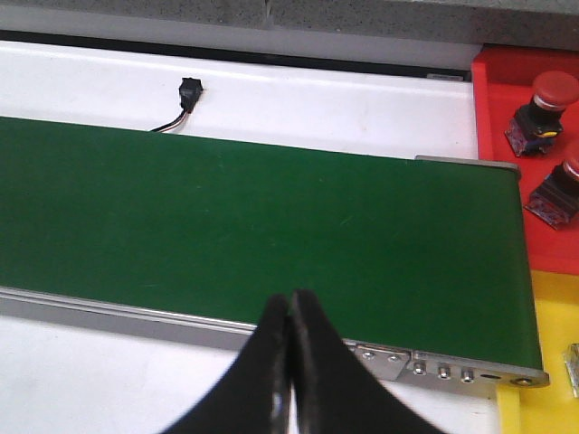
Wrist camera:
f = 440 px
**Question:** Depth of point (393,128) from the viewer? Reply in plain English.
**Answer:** Seen from the camera, point (393,128) lies at a depth of 45.6 centimetres.

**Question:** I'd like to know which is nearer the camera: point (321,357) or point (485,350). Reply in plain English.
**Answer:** Looking at point (321,357) and point (485,350), what sits nearer the lens is point (321,357).

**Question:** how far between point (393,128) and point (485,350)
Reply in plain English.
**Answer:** Point (485,350) lies at a distance from point (393,128) of about 25.0 centimetres.

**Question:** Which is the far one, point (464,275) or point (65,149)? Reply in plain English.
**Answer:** Of point (464,275) and point (65,149), the more distant from the viewpoint is point (65,149).

